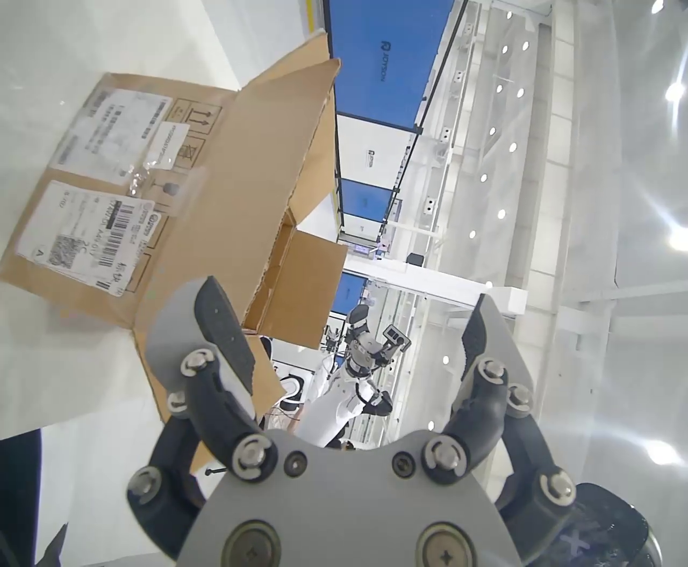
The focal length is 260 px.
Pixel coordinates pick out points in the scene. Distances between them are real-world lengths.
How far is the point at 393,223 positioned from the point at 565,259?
357.2 centimetres

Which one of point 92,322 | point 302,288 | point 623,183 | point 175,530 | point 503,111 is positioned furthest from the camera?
point 503,111

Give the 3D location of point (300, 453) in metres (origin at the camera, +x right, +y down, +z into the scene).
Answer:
(-0.012, 0.041, 0.061)

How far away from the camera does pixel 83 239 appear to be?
0.20 meters

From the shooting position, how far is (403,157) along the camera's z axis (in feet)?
10.99

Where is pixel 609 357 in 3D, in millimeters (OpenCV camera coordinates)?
(4119, 1203, 3845)

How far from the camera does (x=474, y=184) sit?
6.29 metres

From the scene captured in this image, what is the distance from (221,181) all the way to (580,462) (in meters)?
6.43

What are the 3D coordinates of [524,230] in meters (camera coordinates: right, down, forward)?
(3.497, -1.085, 5.137)

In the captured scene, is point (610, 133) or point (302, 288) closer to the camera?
point (302, 288)

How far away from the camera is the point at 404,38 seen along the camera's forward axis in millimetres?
1974

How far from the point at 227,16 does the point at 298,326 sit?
1567mm

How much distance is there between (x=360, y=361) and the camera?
56.7cm

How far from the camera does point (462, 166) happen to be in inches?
246.85

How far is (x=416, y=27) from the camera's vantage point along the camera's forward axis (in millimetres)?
1864

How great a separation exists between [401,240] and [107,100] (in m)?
6.68

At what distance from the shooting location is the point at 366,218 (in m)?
5.25

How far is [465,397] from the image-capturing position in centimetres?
7.6

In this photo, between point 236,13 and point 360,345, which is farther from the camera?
point 236,13

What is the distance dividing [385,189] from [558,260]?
359.1 centimetres

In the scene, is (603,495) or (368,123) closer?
(603,495)

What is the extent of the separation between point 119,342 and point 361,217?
16.939 ft

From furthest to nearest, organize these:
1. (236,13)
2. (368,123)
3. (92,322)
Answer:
(368,123)
(236,13)
(92,322)
